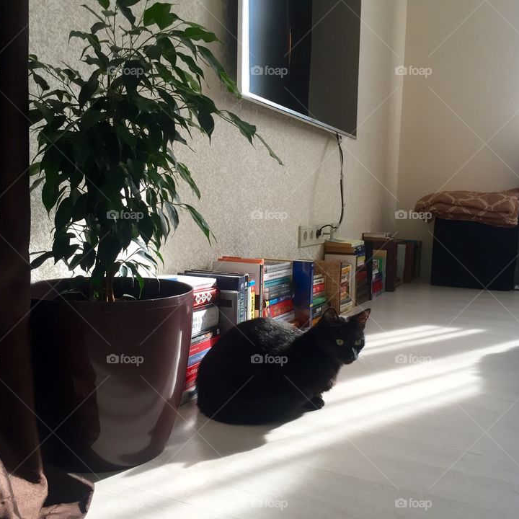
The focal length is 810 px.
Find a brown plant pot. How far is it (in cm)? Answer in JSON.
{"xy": [108, 372], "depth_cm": 136.5}
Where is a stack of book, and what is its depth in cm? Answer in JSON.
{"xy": [200, 324], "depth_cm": 182.6}
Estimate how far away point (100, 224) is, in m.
1.344
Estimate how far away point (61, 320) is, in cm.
134.8
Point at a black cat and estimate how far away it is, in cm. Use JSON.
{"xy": [275, 367], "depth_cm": 165.4}
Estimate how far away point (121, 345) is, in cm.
136.2
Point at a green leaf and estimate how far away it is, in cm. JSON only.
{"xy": [218, 70], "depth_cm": 139.4}
